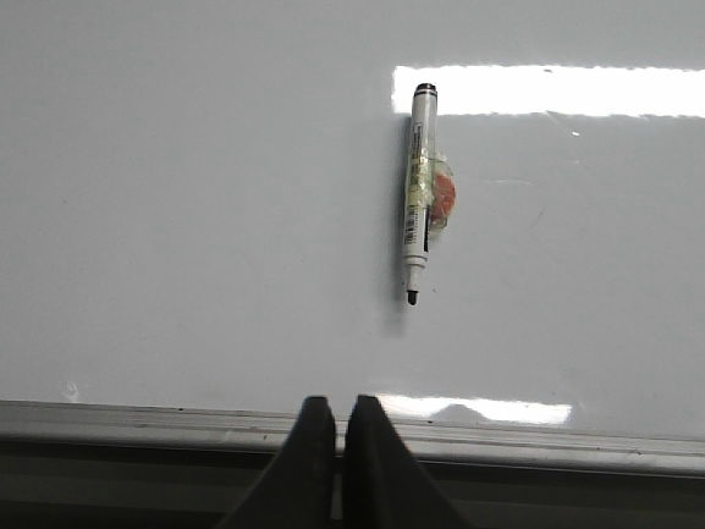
* **the marker @ [419, 196] along-axis distance ahead of gripper:** 0.24 metres
* **lateral correction for the marker @ [419, 196]:** right
